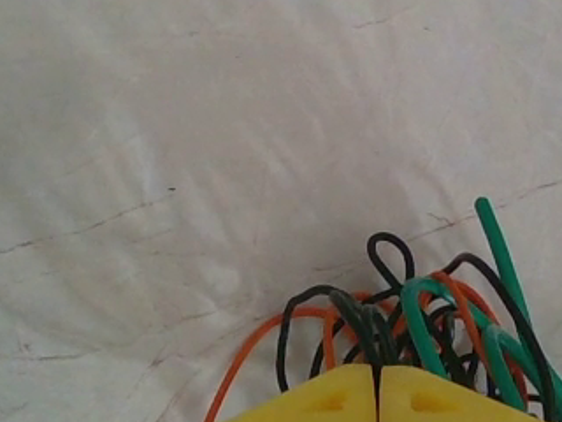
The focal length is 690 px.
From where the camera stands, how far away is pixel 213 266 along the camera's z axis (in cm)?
15.2

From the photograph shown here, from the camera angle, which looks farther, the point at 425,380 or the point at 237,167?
the point at 237,167

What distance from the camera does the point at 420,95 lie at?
16.4cm

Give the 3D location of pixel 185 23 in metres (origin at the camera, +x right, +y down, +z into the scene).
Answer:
(-0.020, -0.039, 0.143)

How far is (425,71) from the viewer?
0.536ft

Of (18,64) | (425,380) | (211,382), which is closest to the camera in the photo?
(425,380)

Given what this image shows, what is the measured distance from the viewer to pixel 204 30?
0.144 m

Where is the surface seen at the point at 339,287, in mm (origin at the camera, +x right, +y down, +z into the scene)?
(14, 18, 163)

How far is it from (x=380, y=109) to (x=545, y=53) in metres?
0.053

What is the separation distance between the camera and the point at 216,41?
14.5cm

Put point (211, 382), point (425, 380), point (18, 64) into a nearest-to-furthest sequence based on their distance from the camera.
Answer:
1. point (425, 380)
2. point (18, 64)
3. point (211, 382)

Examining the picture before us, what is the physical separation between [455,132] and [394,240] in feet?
0.103

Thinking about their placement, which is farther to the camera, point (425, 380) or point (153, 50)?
point (153, 50)

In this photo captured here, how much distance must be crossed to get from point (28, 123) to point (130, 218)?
26 millimetres

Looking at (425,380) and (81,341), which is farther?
(81,341)

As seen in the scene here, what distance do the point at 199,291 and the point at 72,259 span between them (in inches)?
1.03

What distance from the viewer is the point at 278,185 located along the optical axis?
15.4 cm

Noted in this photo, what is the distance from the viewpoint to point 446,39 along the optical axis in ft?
0.539

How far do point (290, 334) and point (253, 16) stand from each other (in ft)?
0.233

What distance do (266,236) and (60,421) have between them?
54 mm

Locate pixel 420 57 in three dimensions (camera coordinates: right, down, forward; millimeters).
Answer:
(34, -37, 163)

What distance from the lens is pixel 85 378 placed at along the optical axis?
14.6cm

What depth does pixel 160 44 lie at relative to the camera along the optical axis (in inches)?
5.58
